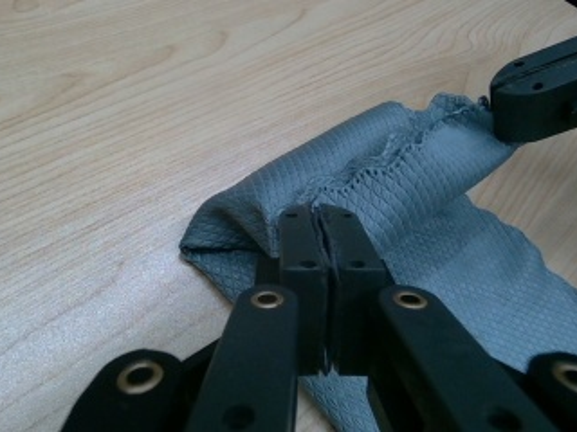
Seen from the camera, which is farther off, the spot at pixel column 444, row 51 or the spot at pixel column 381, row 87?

The spot at pixel column 444, row 51 is the more distant one.

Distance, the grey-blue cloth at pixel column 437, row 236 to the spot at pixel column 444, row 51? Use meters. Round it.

I get 0.17m.

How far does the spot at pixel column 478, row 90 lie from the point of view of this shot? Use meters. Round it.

Depth: 0.24m.

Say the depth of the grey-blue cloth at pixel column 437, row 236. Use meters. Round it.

Looks like 0.15m.

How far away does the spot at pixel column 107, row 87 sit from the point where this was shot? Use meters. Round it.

0.17m.

